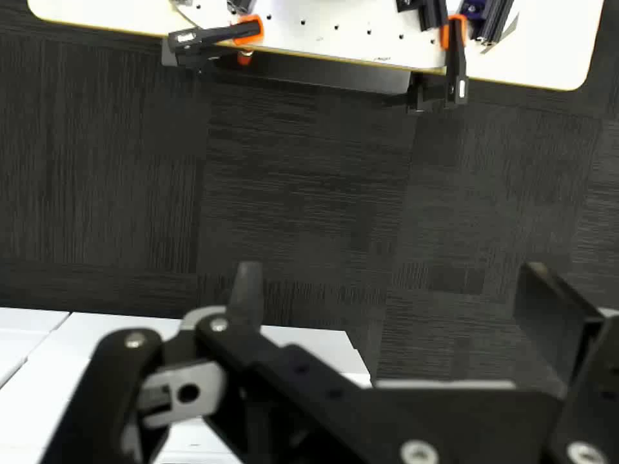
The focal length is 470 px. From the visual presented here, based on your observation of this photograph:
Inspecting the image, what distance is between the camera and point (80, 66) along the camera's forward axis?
131.0 centimetres

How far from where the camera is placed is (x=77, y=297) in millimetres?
1440

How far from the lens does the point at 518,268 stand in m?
1.618

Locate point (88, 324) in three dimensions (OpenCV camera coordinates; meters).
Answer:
(-0.595, 0.249, 1.261)

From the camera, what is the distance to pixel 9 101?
1.304 meters

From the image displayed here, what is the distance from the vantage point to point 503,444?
0.082 m

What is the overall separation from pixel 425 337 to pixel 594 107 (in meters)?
0.926

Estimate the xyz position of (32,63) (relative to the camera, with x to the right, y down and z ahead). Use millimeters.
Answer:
(-762, -464, 1292)

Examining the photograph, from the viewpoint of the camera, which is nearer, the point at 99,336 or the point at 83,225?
the point at 99,336

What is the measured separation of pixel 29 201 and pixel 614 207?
6.122 ft

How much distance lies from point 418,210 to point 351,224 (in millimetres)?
221

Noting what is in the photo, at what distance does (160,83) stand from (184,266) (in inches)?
21.50

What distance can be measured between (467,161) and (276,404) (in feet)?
5.045

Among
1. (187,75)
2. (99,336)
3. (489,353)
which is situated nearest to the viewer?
(99,336)

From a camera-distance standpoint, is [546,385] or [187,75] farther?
[546,385]

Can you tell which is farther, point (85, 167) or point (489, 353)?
point (489, 353)

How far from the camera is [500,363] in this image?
1.675 meters

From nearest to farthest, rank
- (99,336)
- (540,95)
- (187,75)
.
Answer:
(99,336) < (187,75) < (540,95)

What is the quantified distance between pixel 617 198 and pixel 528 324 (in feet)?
5.769

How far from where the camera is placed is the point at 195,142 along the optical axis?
1.394 metres

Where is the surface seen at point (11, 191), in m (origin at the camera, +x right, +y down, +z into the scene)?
(-0.861, -0.118, 1.353)

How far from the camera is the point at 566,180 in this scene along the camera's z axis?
1.578m

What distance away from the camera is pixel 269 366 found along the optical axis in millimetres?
92
